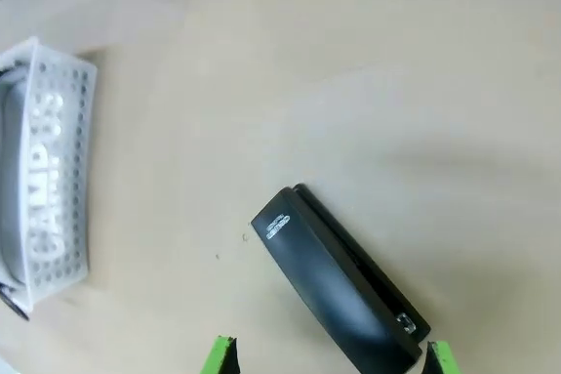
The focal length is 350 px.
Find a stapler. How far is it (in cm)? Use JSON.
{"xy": [340, 289], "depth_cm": 16.4}
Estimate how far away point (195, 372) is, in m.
0.265
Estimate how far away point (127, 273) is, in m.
0.267
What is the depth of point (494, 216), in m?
0.182
